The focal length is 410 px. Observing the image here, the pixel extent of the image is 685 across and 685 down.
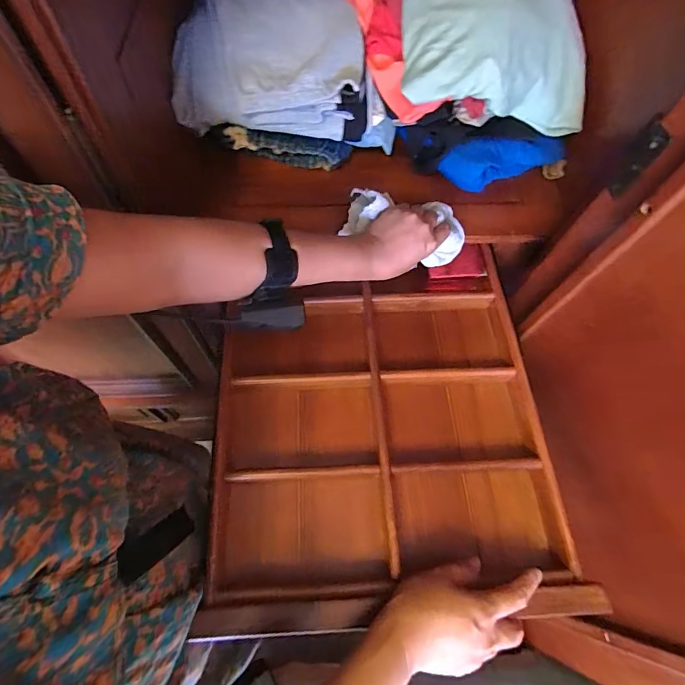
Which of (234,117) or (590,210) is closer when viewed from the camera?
(590,210)

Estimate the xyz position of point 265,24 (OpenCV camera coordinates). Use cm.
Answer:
(-10.1, -41.6, 48.9)

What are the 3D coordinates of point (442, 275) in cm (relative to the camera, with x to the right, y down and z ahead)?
(14.6, -10.2, 59.3)

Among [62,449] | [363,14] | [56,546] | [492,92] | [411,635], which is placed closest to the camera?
[56,546]

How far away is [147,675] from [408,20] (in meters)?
0.714

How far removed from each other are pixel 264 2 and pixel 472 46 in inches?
11.13

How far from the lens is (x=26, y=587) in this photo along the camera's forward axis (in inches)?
8.27

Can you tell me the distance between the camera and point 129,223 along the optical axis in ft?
1.053

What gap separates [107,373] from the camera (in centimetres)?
86.8

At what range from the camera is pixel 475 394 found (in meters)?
0.570

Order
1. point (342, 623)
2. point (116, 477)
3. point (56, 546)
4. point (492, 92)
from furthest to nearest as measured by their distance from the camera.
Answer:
1. point (492, 92)
2. point (342, 623)
3. point (116, 477)
4. point (56, 546)

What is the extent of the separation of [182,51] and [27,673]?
57.5 cm

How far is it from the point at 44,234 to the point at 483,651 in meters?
0.476

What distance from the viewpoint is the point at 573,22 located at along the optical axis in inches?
19.57

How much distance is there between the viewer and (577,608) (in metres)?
0.424

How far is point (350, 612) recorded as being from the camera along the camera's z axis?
41.1 cm

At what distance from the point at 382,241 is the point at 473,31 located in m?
0.256

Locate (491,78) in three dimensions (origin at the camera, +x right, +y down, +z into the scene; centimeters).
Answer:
(17.3, -30.7, 44.9)

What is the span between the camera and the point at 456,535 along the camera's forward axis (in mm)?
506

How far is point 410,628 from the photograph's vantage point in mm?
370

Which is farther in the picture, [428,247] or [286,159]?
[286,159]

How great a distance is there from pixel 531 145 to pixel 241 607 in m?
0.656

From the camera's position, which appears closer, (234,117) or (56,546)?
(56,546)
